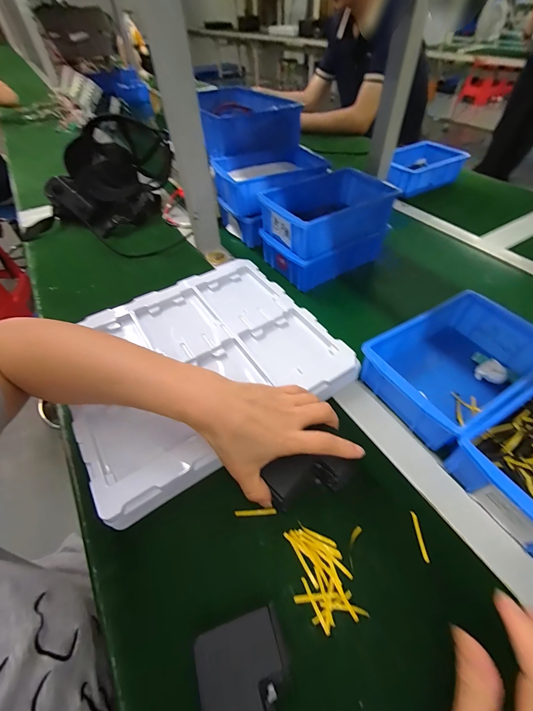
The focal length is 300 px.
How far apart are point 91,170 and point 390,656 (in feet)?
3.036

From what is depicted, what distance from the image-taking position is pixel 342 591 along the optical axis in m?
0.254

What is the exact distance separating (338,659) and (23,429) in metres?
1.385

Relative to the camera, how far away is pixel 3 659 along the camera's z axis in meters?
0.177

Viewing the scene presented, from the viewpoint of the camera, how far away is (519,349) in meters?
0.381

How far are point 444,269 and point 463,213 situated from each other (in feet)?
1.162

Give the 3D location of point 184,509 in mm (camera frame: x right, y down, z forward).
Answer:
(-82, 154, 299)

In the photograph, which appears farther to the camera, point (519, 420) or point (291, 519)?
point (519, 420)

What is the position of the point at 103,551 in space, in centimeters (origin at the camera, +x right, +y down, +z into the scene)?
(-15.1, 18.2, 27.8)

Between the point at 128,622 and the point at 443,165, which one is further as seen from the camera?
the point at 443,165

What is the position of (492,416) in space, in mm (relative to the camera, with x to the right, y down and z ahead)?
(222, 59, 294)

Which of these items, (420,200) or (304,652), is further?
(420,200)

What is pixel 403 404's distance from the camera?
1.150ft

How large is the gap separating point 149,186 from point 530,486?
0.877 m

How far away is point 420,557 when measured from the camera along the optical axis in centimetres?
27.2

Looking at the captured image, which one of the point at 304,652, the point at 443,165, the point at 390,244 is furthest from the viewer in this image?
the point at 443,165

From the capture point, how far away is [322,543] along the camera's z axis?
10.97 inches

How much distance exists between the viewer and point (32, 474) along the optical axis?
1.135 metres

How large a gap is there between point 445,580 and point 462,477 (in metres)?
0.094

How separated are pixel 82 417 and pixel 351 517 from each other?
0.308 m

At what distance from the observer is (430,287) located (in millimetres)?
596

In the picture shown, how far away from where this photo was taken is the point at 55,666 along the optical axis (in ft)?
0.647

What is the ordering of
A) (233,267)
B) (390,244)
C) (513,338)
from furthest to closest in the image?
(390,244) > (233,267) > (513,338)
